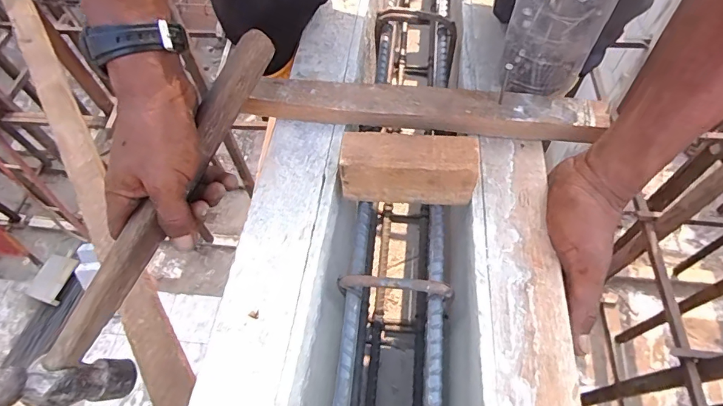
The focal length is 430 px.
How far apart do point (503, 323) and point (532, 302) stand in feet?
0.083

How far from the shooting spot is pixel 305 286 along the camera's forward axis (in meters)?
0.306

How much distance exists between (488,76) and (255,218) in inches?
9.79

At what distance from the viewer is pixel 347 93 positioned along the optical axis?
36.7 cm

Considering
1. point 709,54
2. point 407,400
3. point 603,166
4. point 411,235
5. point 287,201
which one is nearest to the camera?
point 709,54

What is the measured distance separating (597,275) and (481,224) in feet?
0.268

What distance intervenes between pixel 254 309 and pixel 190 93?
16.5 cm

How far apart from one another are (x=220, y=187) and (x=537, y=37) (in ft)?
0.891

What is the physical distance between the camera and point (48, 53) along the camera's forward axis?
1010 millimetres

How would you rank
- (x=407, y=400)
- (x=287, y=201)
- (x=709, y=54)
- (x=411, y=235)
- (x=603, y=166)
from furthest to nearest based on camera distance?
(x=411, y=235)
(x=407, y=400)
(x=287, y=201)
(x=603, y=166)
(x=709, y=54)

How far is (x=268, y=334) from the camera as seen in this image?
29.0 cm

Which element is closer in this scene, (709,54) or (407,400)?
(709,54)

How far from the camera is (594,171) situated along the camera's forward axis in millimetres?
299

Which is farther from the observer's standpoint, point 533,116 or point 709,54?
point 533,116

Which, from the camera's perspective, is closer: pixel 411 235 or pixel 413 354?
pixel 413 354

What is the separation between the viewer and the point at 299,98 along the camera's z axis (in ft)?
1.222

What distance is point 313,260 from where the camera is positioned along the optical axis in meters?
0.315

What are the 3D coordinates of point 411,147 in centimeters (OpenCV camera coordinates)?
(3.7, -4.2, 31.8)

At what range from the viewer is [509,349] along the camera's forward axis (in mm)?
282

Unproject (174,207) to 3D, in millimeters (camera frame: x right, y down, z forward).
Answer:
(-134, 3, 306)

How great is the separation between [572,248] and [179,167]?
0.896ft

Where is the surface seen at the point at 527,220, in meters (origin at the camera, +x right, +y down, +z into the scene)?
(0.123, 0.013, 0.324)

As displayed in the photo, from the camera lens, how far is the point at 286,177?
356 mm
